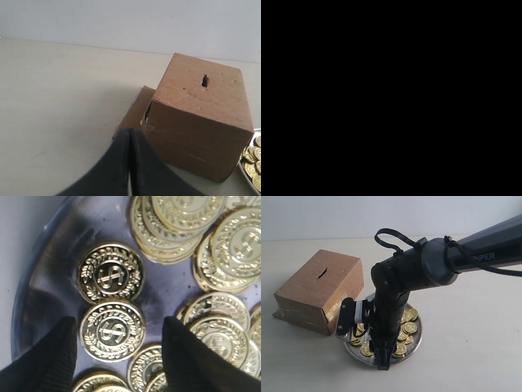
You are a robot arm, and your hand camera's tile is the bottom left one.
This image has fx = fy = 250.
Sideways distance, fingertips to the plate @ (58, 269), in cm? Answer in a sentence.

Relative to the jaws, the side-to-side position of the plate @ (58, 269) is 3.0 cm left.

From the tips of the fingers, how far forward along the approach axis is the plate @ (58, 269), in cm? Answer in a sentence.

Ignoring sideways offset, the plate @ (58, 269) is ahead of the fingertips along the gripper's axis by 1.2 cm.

